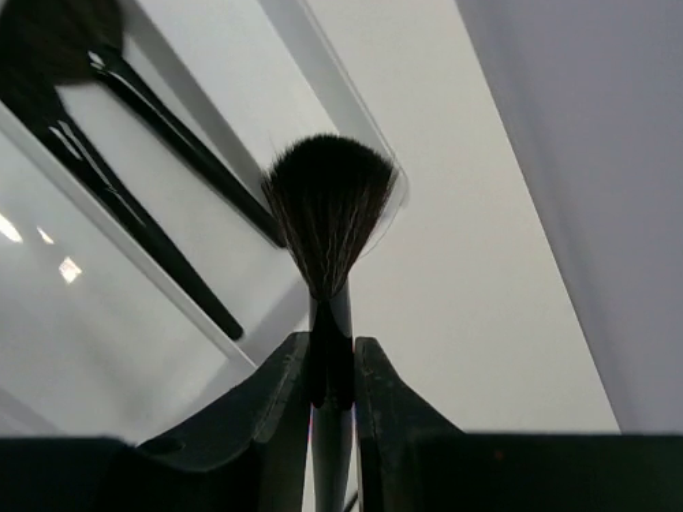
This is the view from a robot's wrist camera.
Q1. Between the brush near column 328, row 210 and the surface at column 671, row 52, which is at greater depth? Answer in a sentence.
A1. Given the brush near column 328, row 210 and the surface at column 671, row 52, the farther one from the lens is the surface at column 671, row 52.

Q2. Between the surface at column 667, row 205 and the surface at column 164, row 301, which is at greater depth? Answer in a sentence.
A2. Given the surface at column 667, row 205 and the surface at column 164, row 301, the farther one from the lens is the surface at column 667, row 205.

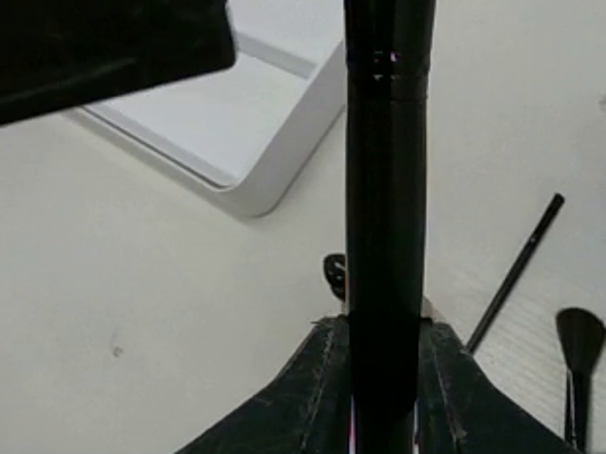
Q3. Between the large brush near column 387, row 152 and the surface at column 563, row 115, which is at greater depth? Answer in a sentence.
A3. Given the large brush near column 387, row 152 and the surface at column 563, row 115, the farther one from the lens is the surface at column 563, row 115.

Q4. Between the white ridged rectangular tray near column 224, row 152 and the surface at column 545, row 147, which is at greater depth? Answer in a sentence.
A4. Given the white ridged rectangular tray near column 224, row 152 and the surface at column 545, row 147, the farther one from the lens is the white ridged rectangular tray near column 224, row 152.

